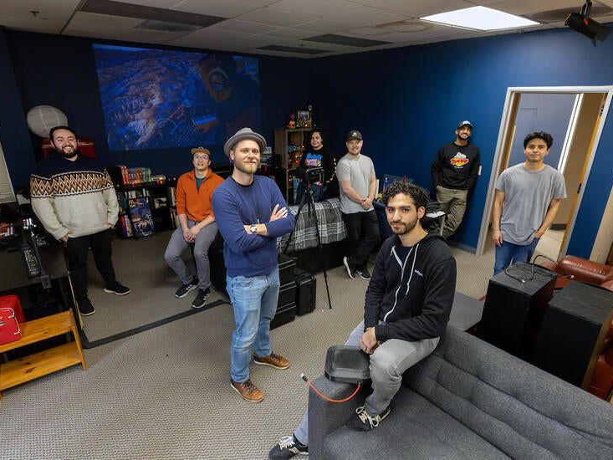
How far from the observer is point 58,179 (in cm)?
290

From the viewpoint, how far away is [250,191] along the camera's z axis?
2.16m

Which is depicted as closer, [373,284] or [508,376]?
[508,376]

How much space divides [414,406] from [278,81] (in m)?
6.19

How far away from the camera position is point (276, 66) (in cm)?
659

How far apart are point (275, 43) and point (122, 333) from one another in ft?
13.3

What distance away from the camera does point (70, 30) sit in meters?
4.16

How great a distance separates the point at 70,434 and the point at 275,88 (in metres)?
6.00

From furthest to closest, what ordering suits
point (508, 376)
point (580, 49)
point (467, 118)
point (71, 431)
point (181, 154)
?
point (181, 154)
point (467, 118)
point (580, 49)
point (71, 431)
point (508, 376)

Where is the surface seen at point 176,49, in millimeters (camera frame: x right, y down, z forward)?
(-1930, -2668, 5360)

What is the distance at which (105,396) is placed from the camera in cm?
239

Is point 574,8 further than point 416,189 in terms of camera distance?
Yes

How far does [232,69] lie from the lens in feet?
20.0

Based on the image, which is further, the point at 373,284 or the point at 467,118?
the point at 467,118

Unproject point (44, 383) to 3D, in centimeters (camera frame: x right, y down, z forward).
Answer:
(-181, 106, 250)

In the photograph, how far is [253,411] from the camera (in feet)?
7.43

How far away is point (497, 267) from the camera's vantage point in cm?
312

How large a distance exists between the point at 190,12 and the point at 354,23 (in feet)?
5.07

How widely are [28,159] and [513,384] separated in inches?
203

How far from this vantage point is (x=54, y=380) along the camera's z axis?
8.32 feet

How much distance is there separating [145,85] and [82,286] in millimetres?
3257

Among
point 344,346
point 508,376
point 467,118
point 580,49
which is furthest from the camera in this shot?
point 467,118

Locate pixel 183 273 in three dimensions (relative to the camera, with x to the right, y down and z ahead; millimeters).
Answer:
(-1219, 428, 3592)
